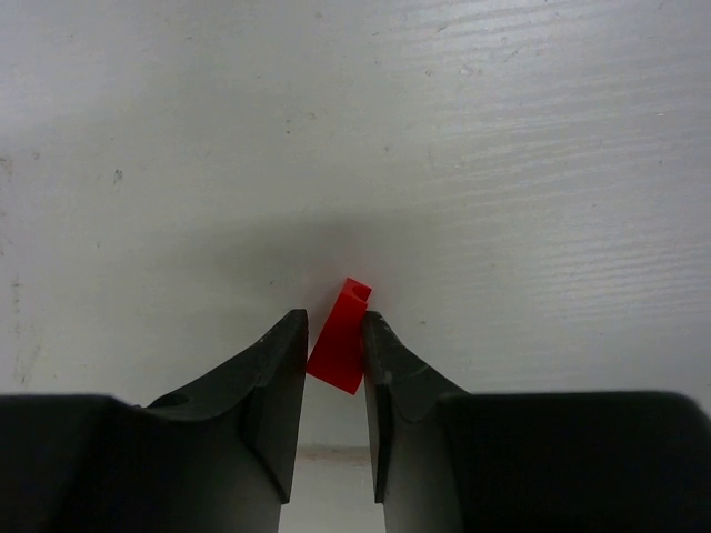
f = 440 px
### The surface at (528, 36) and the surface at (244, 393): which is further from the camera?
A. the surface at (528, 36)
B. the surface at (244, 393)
A

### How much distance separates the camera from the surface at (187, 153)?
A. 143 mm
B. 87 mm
A

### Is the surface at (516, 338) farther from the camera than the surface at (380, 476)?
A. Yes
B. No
A

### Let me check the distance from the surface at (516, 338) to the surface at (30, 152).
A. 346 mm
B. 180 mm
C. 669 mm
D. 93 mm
B

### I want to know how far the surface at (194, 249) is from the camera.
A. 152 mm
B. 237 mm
A

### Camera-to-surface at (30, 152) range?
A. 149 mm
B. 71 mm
A

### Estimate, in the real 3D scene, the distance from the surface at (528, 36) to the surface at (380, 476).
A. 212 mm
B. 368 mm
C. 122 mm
C

